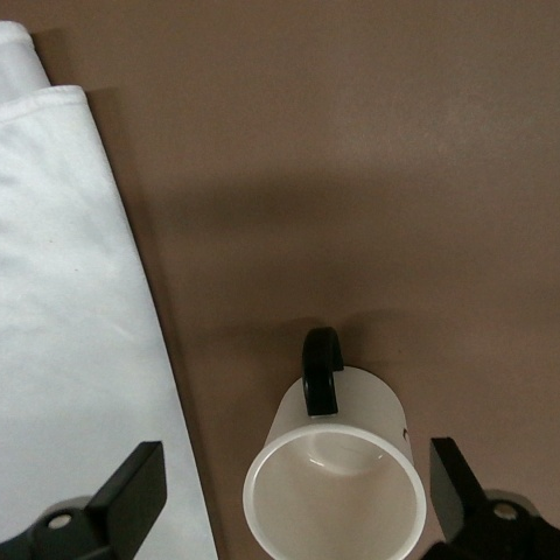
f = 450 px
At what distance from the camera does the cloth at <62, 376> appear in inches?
12.6
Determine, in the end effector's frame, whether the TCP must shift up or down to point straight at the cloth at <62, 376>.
down
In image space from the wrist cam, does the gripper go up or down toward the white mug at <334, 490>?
down
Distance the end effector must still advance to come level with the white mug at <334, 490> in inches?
5.3
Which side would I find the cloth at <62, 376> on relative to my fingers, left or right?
left
